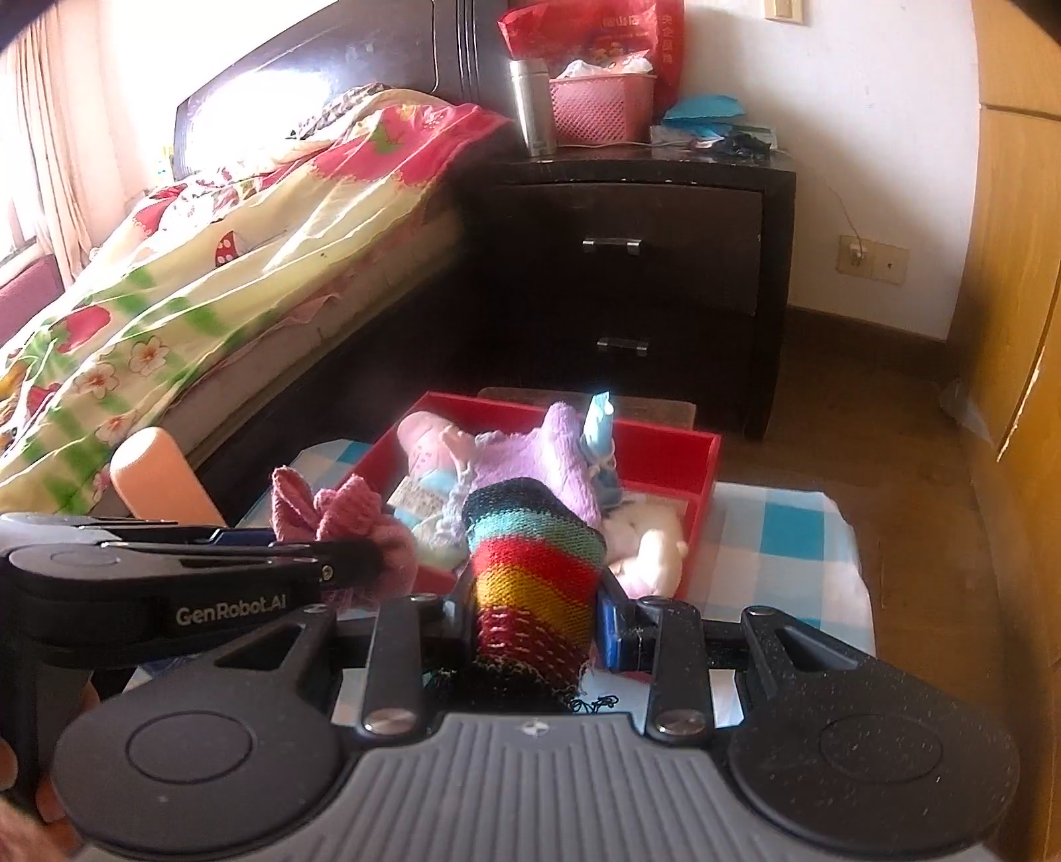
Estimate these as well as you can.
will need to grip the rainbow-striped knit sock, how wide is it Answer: 29 mm
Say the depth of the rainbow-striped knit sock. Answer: 115 mm
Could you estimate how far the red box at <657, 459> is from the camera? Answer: 408 mm
